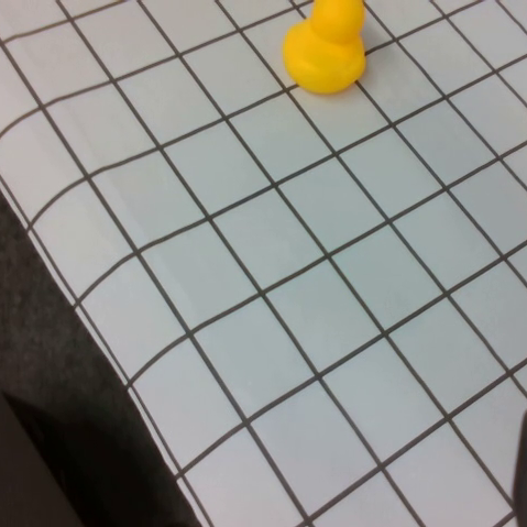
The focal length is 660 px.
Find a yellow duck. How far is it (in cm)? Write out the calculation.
Position in the image: (322, 48)
Opposite edges: (283, 46), (363, 46)
Apparent span = 363 − 283 = 80 px
Real span ≈ 4.4 cm
Depth = focal length × real span ÷ apparent span = 660 × 4.4 ÷ 80 = 36.3 cm
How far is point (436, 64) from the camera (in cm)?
39.5
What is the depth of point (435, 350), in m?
0.318
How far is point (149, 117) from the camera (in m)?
0.353
